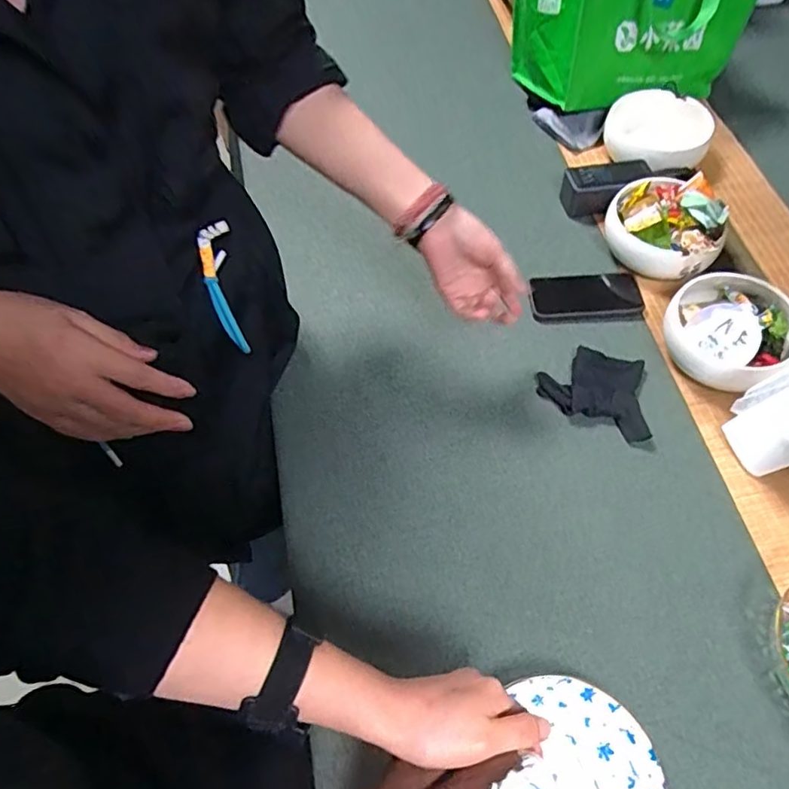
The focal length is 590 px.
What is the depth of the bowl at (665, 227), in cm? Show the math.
Endpoints: (601, 226), (727, 226)
Physical span ≈ 17.5 cm
Span in pixels = 727 − 601 = 126 px
Distance from the camera = focal length × physical span ÷ span in pixels = 590 × 17.5 ÷ 126 = 81.9 cm
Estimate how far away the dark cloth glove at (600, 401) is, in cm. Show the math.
Endpoints: (535, 379), (644, 378)
Physical span ≈ 13.3 cm
Span in pixels = √((644 − 535)² + (379 − 378)²) = 109 px
Distance from the camera = focal length × physical span ÷ span in pixels = 590 × 13.3 ÷ 109 = 72.0 cm
